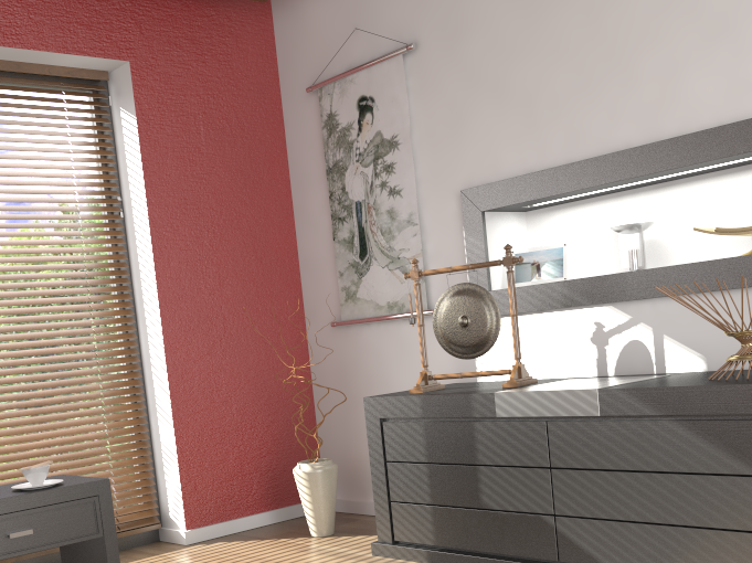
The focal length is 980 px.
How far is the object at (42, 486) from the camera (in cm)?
348.5
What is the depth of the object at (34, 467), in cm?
346.4
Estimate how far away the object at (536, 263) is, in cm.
381.8
